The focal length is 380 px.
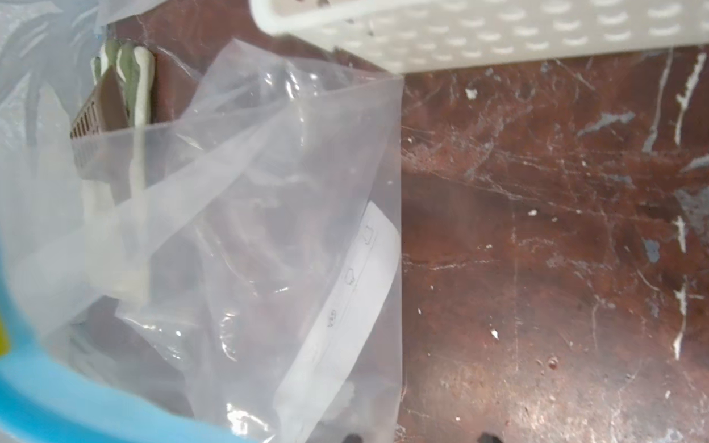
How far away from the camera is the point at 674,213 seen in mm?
131

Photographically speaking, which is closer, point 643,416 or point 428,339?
point 643,416

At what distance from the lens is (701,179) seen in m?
0.13

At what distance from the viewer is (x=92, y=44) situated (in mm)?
545

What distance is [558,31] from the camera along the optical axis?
132 mm

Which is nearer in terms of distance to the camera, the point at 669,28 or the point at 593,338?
the point at 669,28

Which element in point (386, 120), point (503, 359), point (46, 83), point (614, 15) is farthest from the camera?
point (46, 83)

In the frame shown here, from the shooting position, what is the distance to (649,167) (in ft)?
0.45

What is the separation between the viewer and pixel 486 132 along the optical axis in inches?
7.29

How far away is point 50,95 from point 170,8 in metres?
0.23

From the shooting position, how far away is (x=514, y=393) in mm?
173

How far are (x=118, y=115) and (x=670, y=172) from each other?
47.1 centimetres

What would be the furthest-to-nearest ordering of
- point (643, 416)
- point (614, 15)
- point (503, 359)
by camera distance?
point (503, 359)
point (643, 416)
point (614, 15)

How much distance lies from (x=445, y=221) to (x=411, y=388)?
0.298ft

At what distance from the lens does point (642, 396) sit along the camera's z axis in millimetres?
137

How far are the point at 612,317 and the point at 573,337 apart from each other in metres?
0.02

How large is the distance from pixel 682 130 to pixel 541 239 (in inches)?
2.66

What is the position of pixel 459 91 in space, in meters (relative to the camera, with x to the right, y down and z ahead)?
(0.056, -0.063, 0.195)

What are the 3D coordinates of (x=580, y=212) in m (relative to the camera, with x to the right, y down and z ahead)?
(0.100, -0.004, 0.155)

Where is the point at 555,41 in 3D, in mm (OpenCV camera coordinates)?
(80, -66, 142)

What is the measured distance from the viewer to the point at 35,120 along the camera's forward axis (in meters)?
0.52

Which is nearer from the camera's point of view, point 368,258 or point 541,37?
point 541,37

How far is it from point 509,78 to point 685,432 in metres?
0.16
